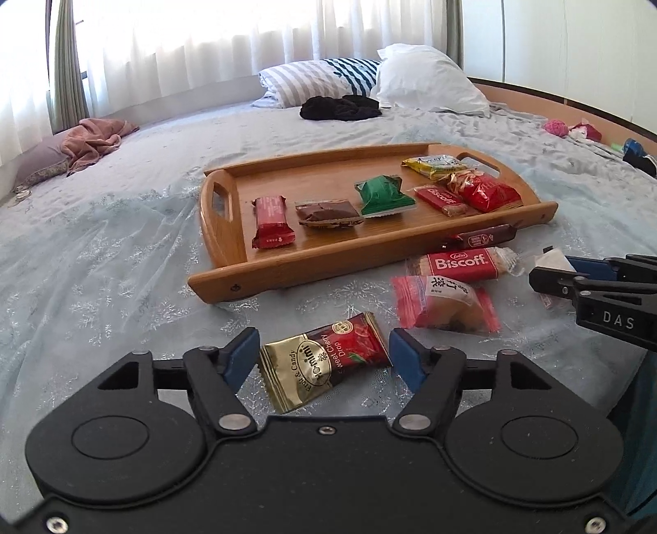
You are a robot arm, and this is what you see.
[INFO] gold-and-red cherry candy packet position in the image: [325, 366]
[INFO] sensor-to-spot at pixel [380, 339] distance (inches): 6.4
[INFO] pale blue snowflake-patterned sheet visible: yes
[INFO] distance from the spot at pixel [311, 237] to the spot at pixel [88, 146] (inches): 40.7
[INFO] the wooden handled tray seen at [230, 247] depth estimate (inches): 9.3
